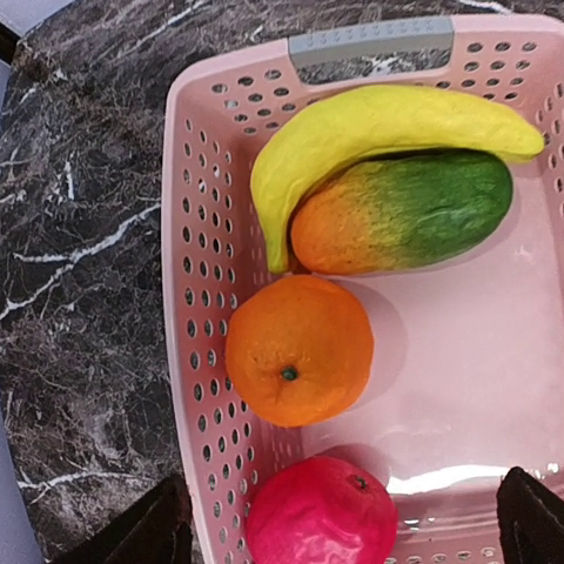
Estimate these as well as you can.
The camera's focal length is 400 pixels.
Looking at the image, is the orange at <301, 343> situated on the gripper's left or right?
I'd say left.
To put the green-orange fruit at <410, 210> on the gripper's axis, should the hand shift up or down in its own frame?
It's up.
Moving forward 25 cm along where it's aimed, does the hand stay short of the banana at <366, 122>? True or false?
False
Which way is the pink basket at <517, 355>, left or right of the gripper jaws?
Hmm, right.
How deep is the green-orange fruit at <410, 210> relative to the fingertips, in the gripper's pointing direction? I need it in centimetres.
11.7 cm along the approach axis.
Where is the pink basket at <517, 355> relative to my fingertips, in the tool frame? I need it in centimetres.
You'd move 10.3 cm right, 4.0 cm down and 12.0 cm forward.
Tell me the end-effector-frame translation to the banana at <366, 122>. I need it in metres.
Measured from the fingertips in the end effector's frame, the banana at <366, 122> lies 0.010 m right, 0.083 m up and 0.127 m forward.
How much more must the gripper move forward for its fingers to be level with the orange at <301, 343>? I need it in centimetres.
It's 8.3 cm.
